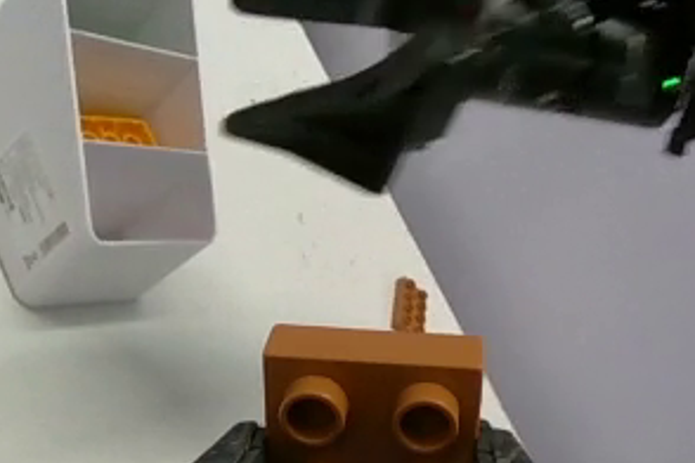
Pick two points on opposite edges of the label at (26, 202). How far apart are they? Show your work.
True size ≈ 6.1 cm
Edge pixels: (6, 152), (48, 255)
Apparent size = sqrt((48 - 6)^2 + (255 - 152)^2) = 111 px
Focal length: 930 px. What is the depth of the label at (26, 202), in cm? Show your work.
Depth = focal length * true size / apparent size = 930 * 6.1 / 111 = 51.1 cm
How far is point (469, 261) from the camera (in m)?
0.943
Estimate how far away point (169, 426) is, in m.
0.544
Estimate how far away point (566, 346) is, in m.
0.899
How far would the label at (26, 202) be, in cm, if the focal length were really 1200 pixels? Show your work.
Depth = focal length * true size / apparent size = 1200 * 6.1 / 111 = 65.9 cm
